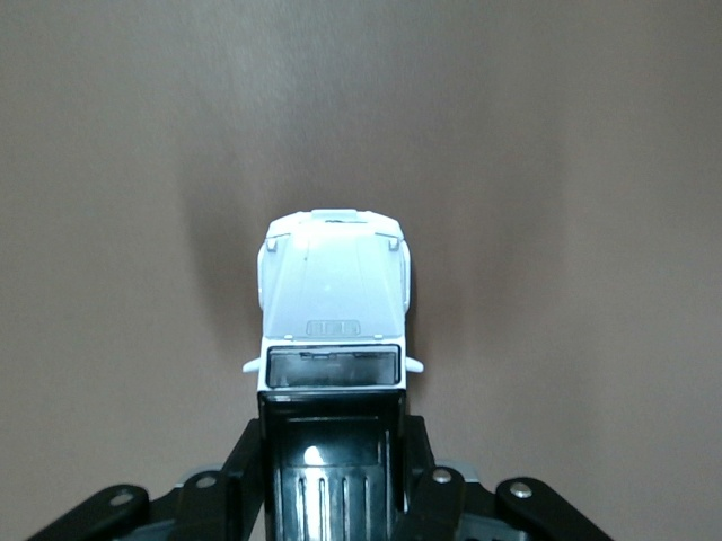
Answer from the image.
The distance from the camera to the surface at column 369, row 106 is 16 cm.
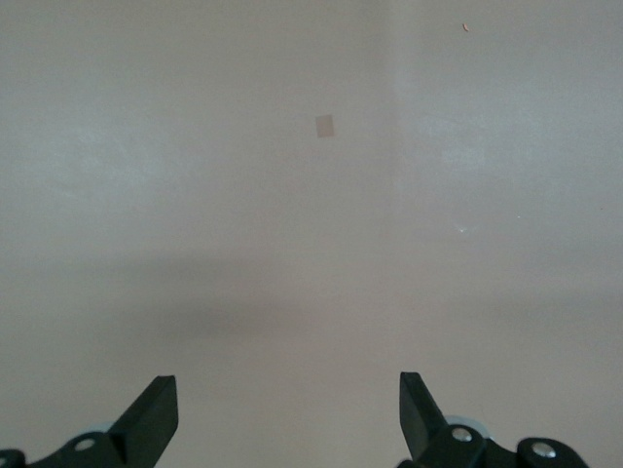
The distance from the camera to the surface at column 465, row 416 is 58 cm.
